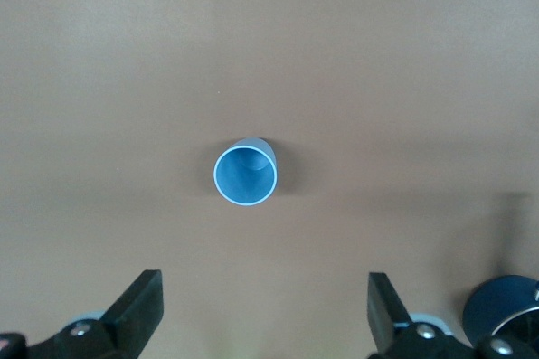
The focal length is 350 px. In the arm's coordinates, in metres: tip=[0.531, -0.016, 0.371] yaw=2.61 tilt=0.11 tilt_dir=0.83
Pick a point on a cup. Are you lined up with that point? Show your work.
Cup: at (246, 169)
Spot straight below the gripper: (287, 136)
Gap right in the picture ≈ -0.063 m
Gap up in the picture ≈ -0.049 m
Picture right, in the arm's axes = (cos(yaw), sin(yaw)) = (cos(2.61), sin(2.61)) = (-0.862, 0.507)
Picture up, in the arm's axes = (-sin(yaw), cos(yaw)) = (-0.507, -0.862)
Move = gap right * picture right + gap up * picture up = -0.063 * (-0.862, 0.507) + (-0.049) * (-0.507, -0.862) = (0.079, 0.010) m
Goal = tip + move = (0.531, -0.016) + (0.079, 0.010) = (0.610, -0.006) m
Distance to move = sqrt(0.079^2 + 0.010^2) = 0.080 m
Lined up (within 0.02 m)? 0.080 >= 0.02, so no
